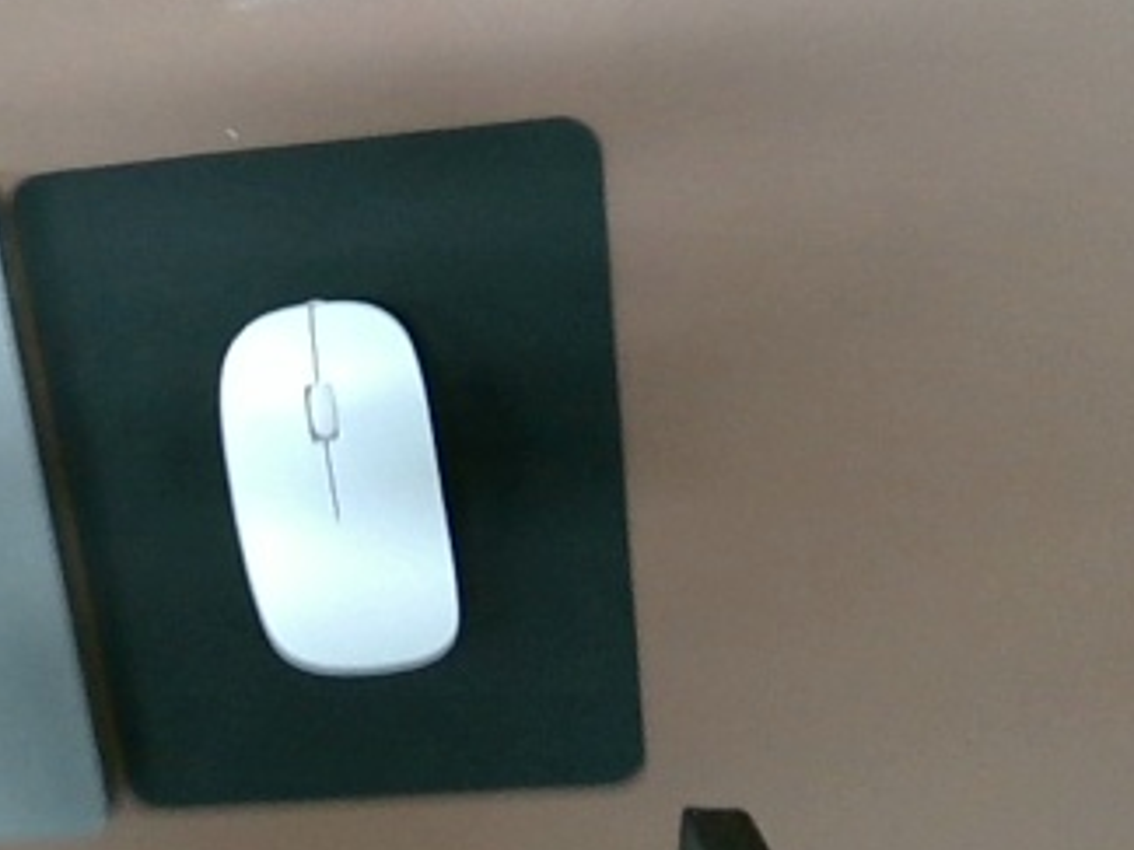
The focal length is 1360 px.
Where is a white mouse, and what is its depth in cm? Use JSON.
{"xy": [323, 390], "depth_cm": 37.1}
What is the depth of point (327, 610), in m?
0.393
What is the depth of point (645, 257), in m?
0.367
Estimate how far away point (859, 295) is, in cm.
36.6
